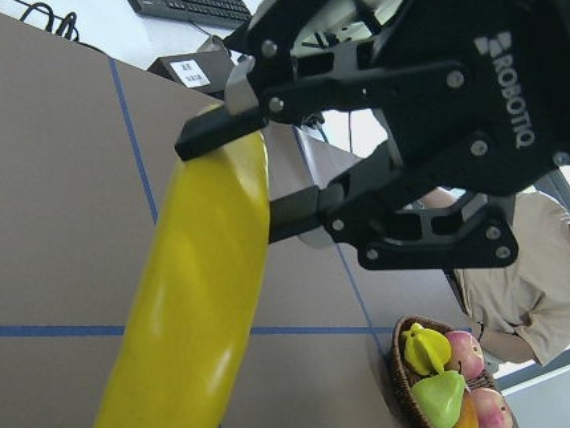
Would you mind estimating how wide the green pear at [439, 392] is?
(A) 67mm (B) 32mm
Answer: A
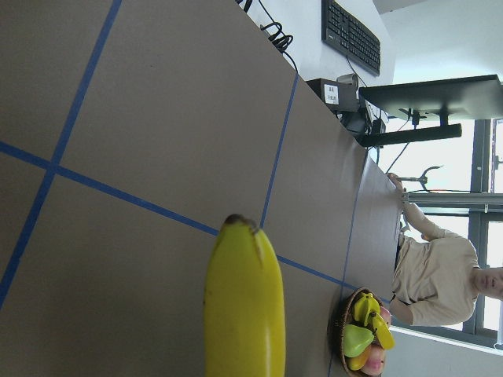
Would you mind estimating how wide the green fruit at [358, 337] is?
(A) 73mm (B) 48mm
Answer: A
